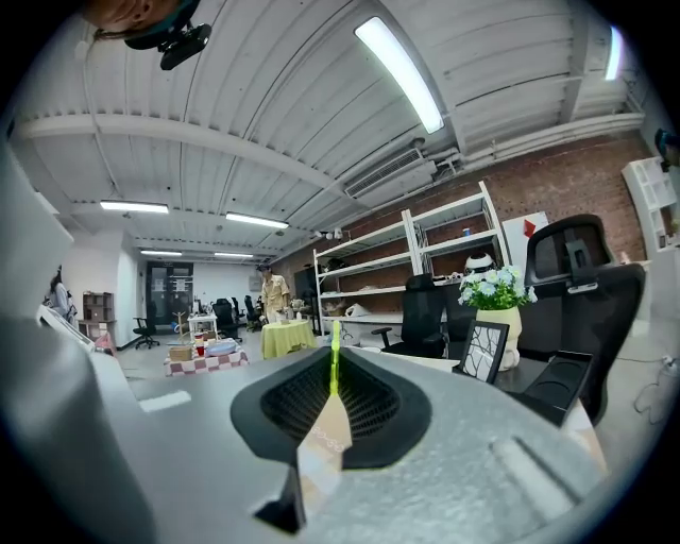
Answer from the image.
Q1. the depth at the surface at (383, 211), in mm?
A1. 2881 millimetres

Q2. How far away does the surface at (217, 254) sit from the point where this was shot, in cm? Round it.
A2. 435 centimetres

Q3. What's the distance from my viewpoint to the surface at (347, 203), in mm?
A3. 3256 millimetres

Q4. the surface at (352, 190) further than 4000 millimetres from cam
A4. no

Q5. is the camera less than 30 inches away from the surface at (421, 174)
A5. no

